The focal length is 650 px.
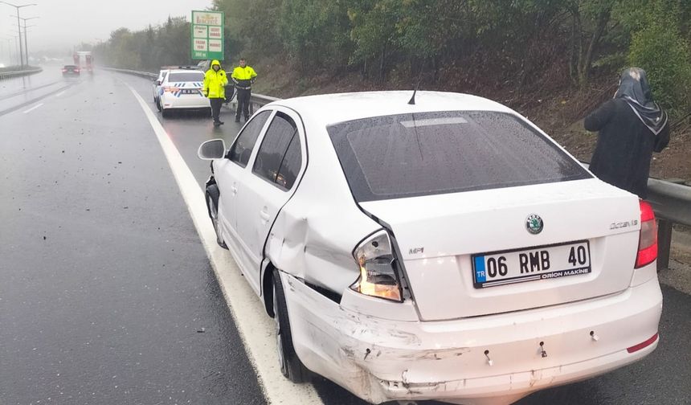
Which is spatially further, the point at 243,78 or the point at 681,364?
the point at 243,78

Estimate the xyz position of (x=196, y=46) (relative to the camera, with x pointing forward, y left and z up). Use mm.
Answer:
(37562, 8560, 8975)

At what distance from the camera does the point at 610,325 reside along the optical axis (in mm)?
2811

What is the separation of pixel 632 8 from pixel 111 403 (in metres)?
8.70

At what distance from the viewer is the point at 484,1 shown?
1352 cm

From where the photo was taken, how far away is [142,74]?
67.9 metres

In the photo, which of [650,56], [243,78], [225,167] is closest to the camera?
[225,167]

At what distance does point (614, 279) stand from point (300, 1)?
25.2m

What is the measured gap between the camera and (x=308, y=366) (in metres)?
3.05

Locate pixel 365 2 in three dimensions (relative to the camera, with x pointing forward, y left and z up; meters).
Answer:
(19.12, -0.58, 5.86)

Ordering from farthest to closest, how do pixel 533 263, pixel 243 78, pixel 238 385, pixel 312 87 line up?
1. pixel 312 87
2. pixel 243 78
3. pixel 238 385
4. pixel 533 263

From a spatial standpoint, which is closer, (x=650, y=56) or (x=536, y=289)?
(x=536, y=289)

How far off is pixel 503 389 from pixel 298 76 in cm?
2899

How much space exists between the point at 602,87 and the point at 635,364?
368 inches

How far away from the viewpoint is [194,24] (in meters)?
37.1

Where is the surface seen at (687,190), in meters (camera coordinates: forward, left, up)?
(4.72, -2.47, 0.09)

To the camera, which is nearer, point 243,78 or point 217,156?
point 217,156

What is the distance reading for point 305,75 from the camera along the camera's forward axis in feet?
96.4

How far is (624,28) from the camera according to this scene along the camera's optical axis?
33.5ft

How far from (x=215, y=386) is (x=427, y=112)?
188 cm

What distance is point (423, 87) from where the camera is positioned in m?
18.6

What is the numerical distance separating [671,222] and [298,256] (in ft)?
11.0

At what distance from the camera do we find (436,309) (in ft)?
8.74
